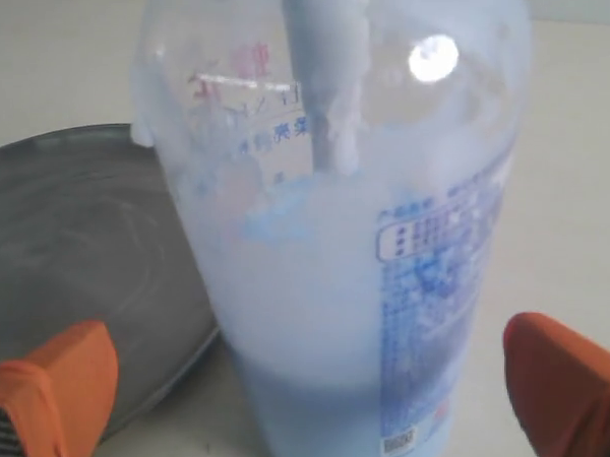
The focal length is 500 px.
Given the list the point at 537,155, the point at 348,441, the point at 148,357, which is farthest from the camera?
the point at 537,155

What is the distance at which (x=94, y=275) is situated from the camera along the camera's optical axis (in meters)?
0.298

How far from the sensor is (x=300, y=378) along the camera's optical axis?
0.423ft

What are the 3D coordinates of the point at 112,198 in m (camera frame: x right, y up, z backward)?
(-0.132, 0.021, -0.345)

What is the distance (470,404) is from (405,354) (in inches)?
4.73

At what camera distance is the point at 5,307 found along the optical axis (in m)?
0.288

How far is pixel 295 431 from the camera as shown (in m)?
0.155

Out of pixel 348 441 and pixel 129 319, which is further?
pixel 129 319

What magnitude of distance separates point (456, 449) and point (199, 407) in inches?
4.53

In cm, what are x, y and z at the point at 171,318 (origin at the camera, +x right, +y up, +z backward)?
(-7.2, -4.8, -27.1)

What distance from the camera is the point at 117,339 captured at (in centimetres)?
10.3

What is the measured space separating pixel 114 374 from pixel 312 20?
0.272ft

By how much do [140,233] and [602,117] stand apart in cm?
32.9

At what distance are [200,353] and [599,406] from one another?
7.57 inches

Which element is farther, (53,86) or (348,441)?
(53,86)

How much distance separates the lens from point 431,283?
0.107m

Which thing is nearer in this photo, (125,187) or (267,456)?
(267,456)

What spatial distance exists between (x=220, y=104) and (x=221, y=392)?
168mm

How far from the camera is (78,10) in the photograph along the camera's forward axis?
586 mm

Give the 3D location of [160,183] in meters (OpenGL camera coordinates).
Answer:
(-0.101, 0.032, -0.350)

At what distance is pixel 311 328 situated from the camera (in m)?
0.114

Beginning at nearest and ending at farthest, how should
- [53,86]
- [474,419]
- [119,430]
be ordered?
[119,430] < [474,419] < [53,86]

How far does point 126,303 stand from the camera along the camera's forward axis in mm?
282
